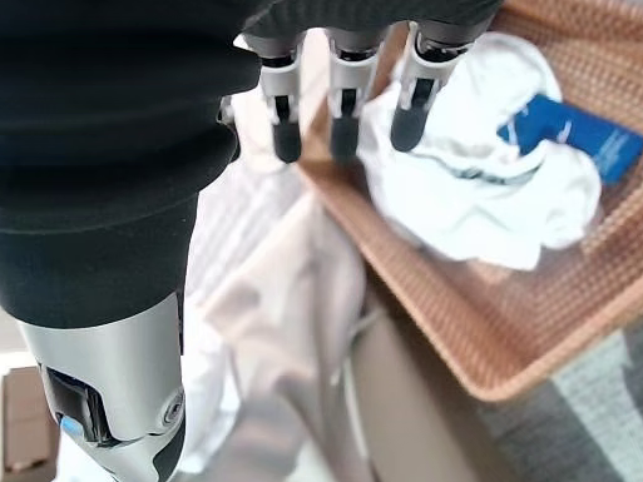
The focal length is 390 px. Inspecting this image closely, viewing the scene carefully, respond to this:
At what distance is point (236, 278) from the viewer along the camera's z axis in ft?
1.535

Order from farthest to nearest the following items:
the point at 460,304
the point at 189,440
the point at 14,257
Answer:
the point at 460,304
the point at 189,440
the point at 14,257

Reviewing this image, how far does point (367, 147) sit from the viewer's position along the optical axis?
503mm

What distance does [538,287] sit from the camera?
40.5 centimetres

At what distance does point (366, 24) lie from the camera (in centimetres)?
11.0

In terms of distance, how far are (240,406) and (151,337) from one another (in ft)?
1.099

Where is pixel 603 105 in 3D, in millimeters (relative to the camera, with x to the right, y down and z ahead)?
(256, -123, 387)

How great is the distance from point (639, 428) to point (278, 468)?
0.396m

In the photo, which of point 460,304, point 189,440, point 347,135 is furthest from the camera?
point 460,304

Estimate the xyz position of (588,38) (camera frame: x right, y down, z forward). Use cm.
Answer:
(24.3, -18.5, 38.8)

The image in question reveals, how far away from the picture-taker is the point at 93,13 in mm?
42

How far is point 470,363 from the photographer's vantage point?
1.126ft

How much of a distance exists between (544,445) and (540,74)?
0.421 m

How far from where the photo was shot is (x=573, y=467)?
47.5cm

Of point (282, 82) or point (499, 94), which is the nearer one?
point (282, 82)

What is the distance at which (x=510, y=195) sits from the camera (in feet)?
1.265

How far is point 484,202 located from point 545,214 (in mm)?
53

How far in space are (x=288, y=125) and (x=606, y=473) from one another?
1.779 ft

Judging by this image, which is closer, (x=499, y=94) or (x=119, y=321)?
(x=119, y=321)

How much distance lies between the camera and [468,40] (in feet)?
0.430

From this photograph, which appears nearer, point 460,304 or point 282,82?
point 282,82

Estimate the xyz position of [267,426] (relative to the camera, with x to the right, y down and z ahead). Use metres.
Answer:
(-0.050, 0.173, 0.360)

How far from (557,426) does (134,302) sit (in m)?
0.574
